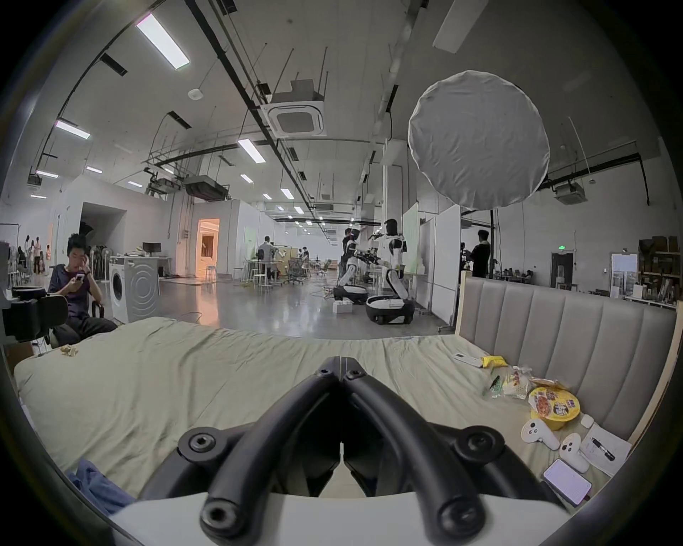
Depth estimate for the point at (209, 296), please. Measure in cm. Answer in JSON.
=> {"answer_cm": 398.8}
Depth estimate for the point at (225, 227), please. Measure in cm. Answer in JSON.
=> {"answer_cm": 637.7}
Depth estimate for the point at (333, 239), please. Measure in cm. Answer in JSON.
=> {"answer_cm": 740.4}
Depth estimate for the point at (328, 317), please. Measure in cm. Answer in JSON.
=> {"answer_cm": 318.0}
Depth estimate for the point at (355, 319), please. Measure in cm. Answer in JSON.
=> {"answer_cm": 307.2}
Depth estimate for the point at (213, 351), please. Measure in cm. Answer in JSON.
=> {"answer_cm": 69.9}
